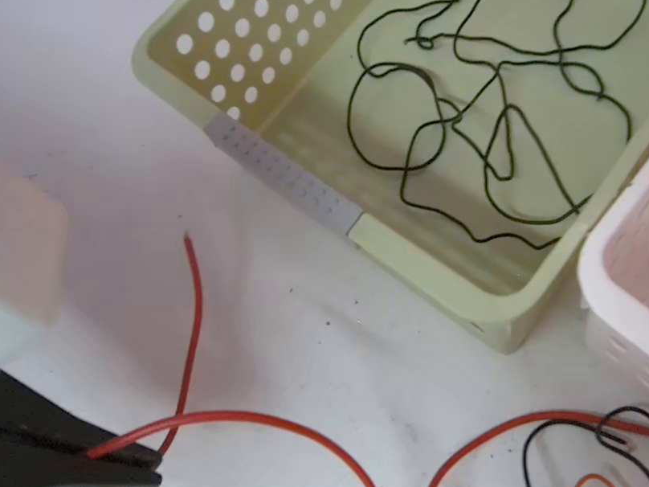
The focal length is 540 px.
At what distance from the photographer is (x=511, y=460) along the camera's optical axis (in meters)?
0.214

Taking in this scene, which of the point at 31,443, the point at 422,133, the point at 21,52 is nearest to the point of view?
the point at 31,443

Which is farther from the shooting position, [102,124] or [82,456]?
[102,124]

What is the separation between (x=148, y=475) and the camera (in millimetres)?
191

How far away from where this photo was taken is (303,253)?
0.949 ft

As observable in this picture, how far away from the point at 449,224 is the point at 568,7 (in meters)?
0.142

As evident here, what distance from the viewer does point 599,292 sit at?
0.150 meters

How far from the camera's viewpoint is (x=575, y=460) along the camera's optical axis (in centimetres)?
20.5

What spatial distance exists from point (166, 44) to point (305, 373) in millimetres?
158

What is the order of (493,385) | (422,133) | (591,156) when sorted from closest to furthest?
(493,385), (591,156), (422,133)

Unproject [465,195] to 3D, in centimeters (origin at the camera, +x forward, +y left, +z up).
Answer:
(26.9, -7.3, 2.3)

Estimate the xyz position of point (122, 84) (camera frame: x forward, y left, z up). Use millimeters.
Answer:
(391, 131, 98)

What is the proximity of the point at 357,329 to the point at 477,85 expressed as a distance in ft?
0.471

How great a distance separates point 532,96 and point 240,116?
16.2 centimetres

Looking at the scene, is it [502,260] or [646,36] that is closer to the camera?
[502,260]

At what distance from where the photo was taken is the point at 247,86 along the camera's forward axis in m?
0.312

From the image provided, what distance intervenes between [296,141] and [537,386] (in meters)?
0.183

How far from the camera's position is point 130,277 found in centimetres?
32.0

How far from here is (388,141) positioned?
0.298 metres

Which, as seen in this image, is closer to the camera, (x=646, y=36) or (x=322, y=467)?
(x=322, y=467)

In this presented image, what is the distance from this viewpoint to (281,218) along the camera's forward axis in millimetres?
304

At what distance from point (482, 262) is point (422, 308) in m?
0.036

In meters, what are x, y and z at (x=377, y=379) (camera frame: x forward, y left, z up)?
(0.248, -0.025, -0.060)
